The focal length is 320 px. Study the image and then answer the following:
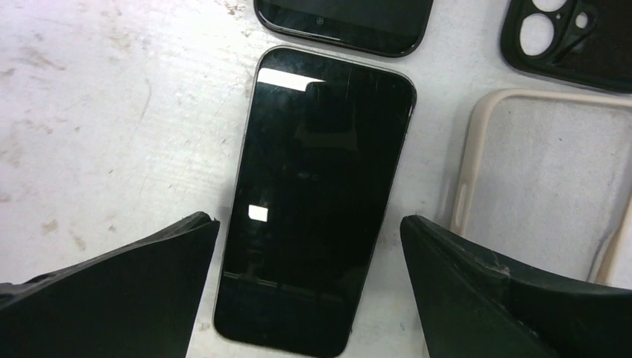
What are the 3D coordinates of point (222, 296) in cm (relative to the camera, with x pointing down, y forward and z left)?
(6.0, 16.4, 4.6)

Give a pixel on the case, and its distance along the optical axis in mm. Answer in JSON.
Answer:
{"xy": [544, 186], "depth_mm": 153}

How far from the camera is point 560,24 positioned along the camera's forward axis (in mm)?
133

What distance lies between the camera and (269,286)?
163 mm

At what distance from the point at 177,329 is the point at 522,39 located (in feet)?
0.580

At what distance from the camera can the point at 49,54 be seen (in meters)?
0.146

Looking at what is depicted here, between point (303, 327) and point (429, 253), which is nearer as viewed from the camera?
point (429, 253)

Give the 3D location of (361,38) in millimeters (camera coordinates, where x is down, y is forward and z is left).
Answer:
(-58, 133, -20)

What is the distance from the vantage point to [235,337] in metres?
0.170

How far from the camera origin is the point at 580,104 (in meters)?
0.144

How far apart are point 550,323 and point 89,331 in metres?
0.089

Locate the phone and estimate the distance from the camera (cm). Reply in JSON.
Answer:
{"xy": [313, 201], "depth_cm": 15.2}

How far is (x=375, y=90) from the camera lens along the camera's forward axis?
0.140 metres

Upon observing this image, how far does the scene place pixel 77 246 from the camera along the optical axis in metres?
0.168

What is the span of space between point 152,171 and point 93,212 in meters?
0.040

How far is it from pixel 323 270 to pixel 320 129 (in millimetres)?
69

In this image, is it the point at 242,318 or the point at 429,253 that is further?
the point at 242,318

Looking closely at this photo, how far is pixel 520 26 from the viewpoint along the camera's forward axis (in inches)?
5.28
